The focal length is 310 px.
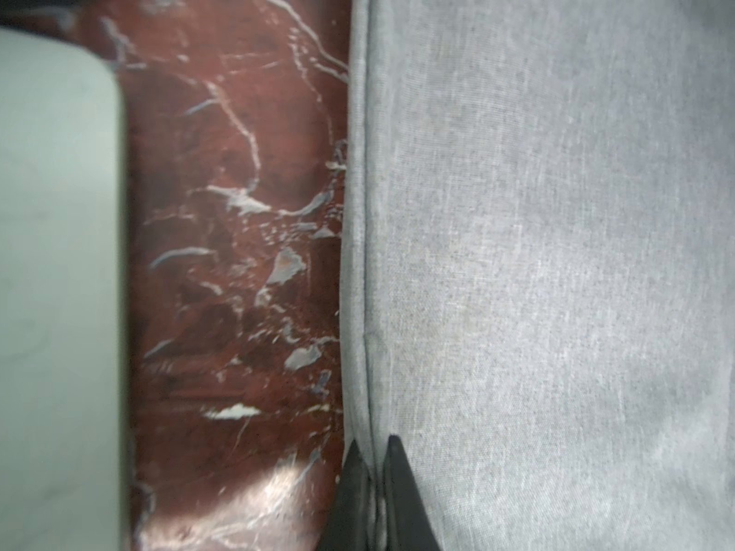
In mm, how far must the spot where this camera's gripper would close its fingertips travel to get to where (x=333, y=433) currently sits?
29

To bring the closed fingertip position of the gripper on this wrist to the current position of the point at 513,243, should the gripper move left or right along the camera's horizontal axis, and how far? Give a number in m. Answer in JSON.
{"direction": "right", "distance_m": 0.046}

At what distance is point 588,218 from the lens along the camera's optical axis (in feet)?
0.342

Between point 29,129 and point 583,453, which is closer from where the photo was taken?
point 29,129

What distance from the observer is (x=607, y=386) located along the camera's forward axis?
0.346ft

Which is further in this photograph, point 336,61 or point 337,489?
point 336,61

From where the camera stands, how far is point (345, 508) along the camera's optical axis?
0.067 m

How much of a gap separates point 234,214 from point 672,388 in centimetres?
16.9

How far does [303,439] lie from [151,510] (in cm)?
4.8

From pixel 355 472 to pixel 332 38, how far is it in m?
0.137

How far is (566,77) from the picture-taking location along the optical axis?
0.102 m

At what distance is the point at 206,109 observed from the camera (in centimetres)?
10.2

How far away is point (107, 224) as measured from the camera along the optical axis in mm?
84

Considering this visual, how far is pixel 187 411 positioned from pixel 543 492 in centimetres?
12.1

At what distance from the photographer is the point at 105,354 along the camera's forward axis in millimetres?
84

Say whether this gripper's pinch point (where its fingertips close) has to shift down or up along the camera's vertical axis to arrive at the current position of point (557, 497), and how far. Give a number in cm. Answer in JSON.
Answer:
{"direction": "down", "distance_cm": 2.1}

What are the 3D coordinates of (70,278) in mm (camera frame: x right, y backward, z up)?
(-76, -81, -1)

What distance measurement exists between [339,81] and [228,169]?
5.3cm

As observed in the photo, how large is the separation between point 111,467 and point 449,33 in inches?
6.45

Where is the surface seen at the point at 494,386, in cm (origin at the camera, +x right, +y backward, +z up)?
(4.4, -10.5, -3.6)

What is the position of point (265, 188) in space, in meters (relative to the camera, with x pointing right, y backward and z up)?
(-0.036, -0.110, 0.029)

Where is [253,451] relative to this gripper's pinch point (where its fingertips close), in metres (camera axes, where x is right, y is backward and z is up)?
(-0.042, -0.013, -0.007)

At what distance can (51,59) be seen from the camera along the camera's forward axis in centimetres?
7.9

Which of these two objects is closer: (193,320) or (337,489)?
(337,489)

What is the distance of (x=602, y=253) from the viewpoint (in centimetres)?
10.5
